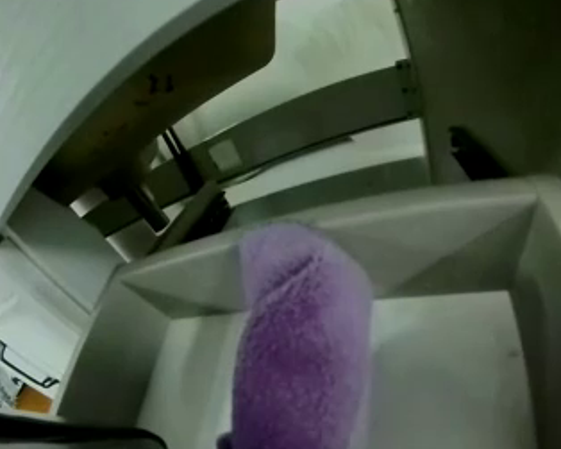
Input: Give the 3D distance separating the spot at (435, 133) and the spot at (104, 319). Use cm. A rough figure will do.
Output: 42 cm.
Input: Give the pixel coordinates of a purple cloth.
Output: (297, 380)
